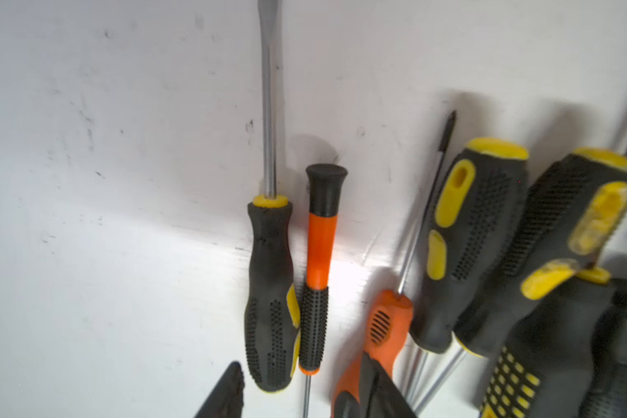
The arm's lateral step to align the jaws with the screwdriver located at (x=326, y=174) is 0.9 cm right.
The lateral and vertical move bringing the gripper in line with the black-and-yellow handle located at (x=474, y=217) is 5.6 cm right and 4.7 cm up.
For the fingertips to be even with the screwdriver located at (x=326, y=174), the arm must advance 3.3 cm.
The forward distance from the fingertips along the gripper's axis to the black-and-yellow handle located at (x=474, y=217) is 1.8 cm.
